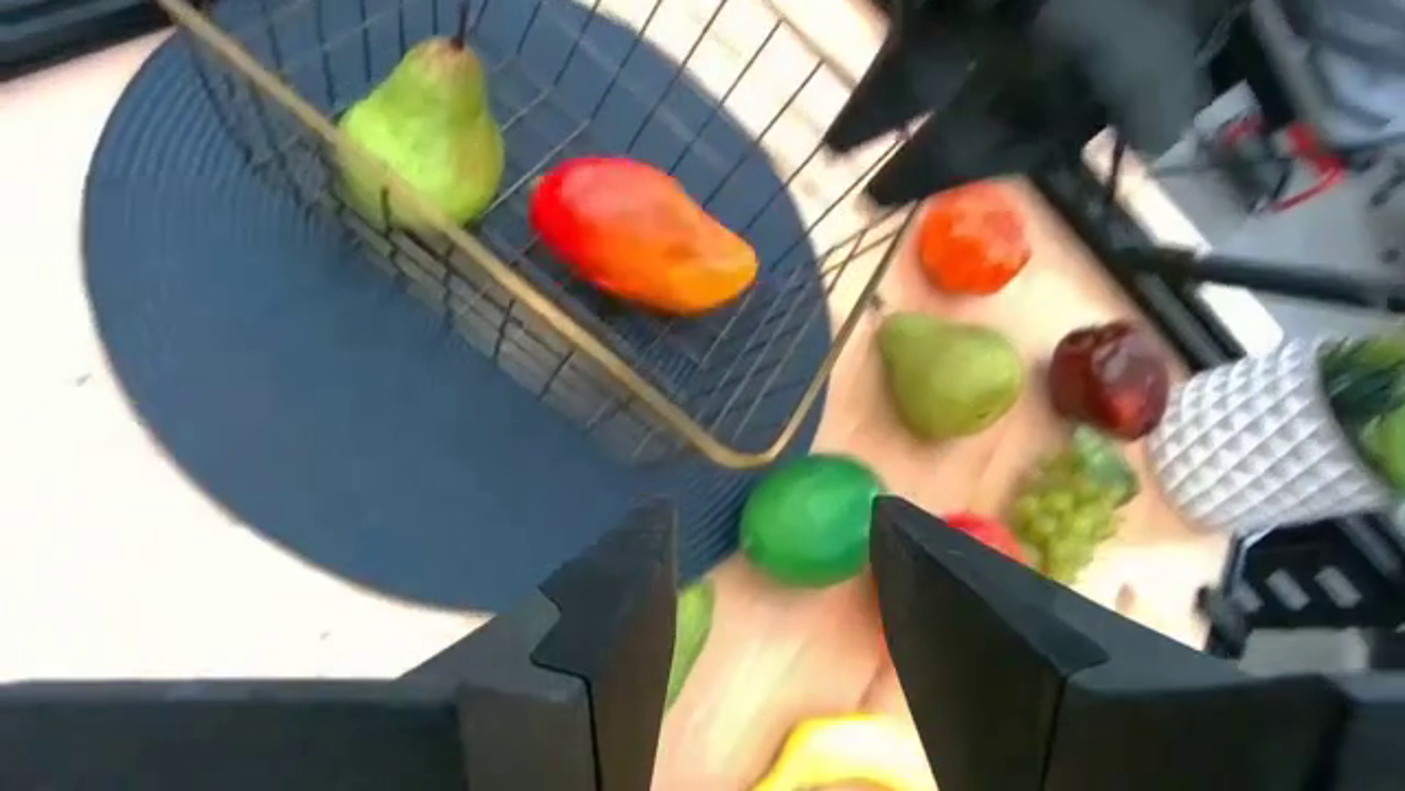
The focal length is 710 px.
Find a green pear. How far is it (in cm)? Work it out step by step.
Location: (953, 363)
Edges: (888, 382), (1020, 356)
Apparent span = √((1020 - 888)² + (382 - 356)²) = 135 px
Real span ≈ 7.9 cm
Distance = focal length · real span / apparent span = 710 · 7.9 / 135 = 41.5 cm
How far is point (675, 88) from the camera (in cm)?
47.1
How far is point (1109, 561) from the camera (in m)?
0.520
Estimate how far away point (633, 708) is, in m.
0.072
